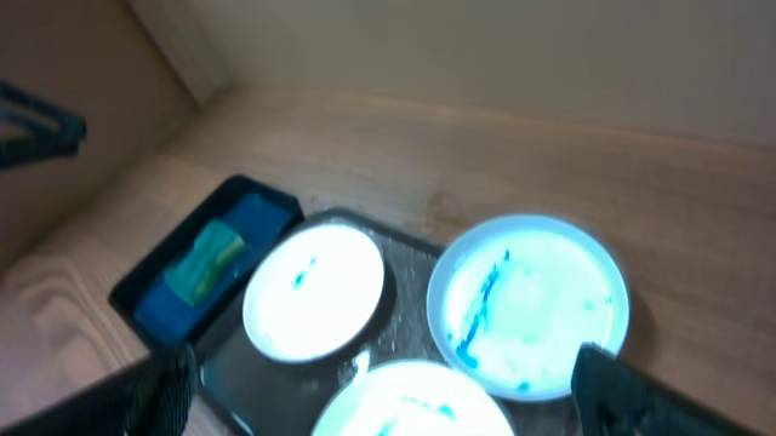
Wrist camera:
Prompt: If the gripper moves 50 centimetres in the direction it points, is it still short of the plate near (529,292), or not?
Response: No

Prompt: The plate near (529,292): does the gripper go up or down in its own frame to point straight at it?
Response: Down

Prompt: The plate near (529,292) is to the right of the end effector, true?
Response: Yes

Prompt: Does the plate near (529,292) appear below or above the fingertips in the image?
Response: Above

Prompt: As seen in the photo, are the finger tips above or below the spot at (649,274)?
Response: Below

